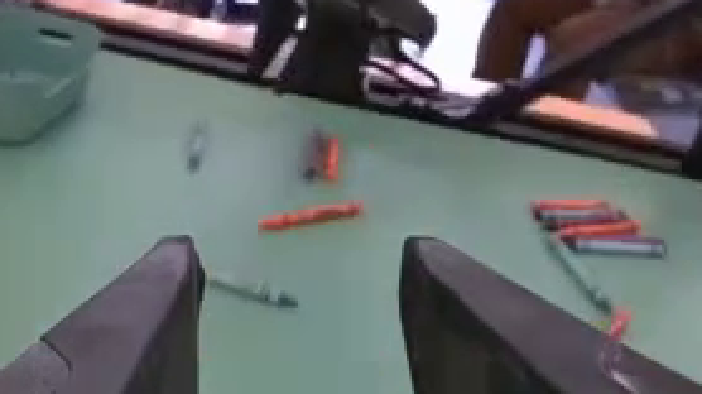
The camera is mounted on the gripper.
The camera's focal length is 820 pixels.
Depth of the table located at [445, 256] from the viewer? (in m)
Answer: 0.102
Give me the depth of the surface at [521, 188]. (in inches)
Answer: 29.4
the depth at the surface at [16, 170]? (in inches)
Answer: 22.8
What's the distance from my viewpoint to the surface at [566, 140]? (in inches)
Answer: 33.2
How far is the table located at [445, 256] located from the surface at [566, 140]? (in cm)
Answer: 77.0
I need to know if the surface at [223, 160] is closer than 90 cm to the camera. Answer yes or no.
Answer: yes
